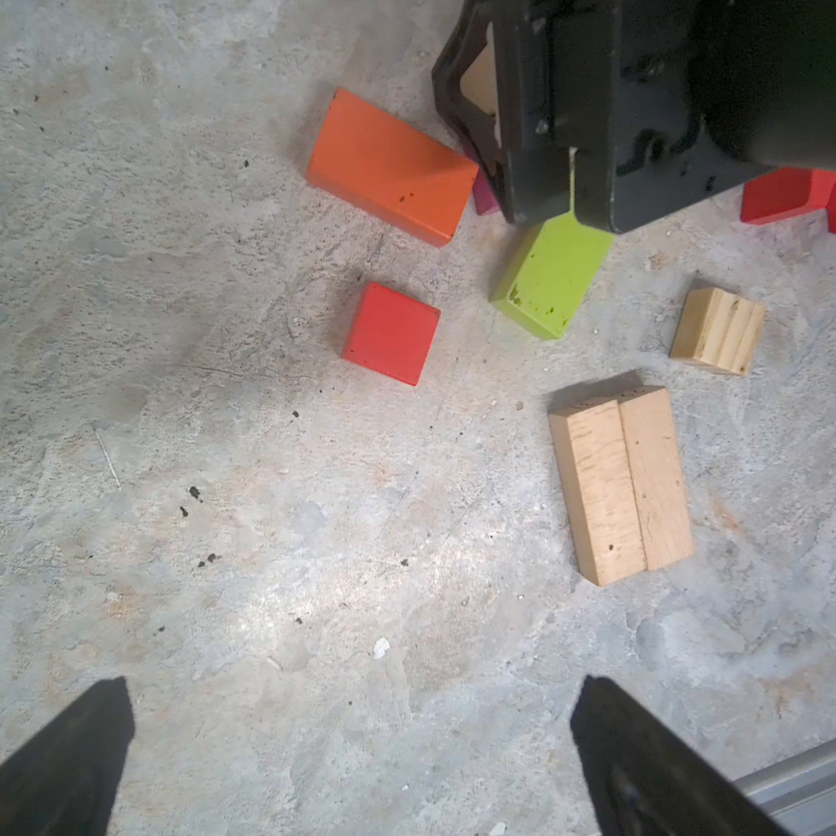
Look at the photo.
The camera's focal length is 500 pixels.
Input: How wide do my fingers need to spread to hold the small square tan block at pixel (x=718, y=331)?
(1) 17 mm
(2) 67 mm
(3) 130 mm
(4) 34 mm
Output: (4)
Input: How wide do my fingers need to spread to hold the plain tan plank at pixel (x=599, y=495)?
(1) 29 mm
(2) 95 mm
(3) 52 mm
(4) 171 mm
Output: (1)
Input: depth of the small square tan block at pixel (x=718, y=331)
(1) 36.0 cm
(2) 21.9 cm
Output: (2)
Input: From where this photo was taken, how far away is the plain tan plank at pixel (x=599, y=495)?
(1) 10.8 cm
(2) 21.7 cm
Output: (2)
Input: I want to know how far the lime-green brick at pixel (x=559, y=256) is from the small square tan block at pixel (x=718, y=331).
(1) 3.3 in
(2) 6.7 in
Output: (1)
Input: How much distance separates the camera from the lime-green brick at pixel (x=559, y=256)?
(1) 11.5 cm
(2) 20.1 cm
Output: (2)
